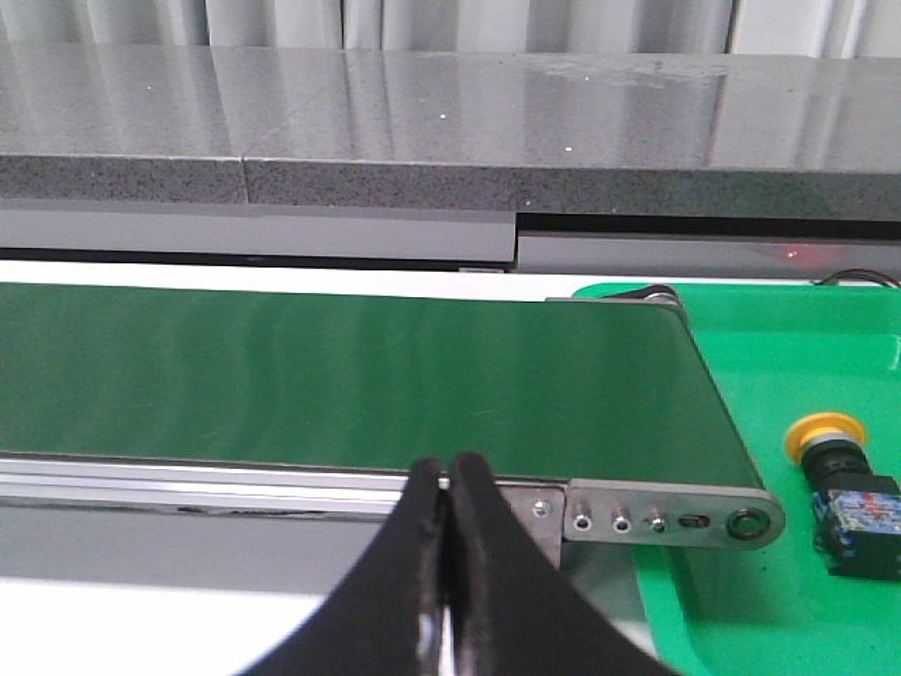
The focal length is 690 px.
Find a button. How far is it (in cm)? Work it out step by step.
Pixel: (842, 472)
Opposite edges: (826, 412), (875, 578)
Span in pixels = sqrt((875 - 826)^2 + (578 - 412)^2) = 173 px
True span ≈ 8.6 cm
Depth = focal length * true span / span in pixels = 690 * 8.6 / 173 = 34.3 cm
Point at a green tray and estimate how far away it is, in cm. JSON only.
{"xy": [731, 620], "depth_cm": 29.1}
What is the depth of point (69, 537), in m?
0.310
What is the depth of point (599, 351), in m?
0.351
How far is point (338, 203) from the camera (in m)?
0.569
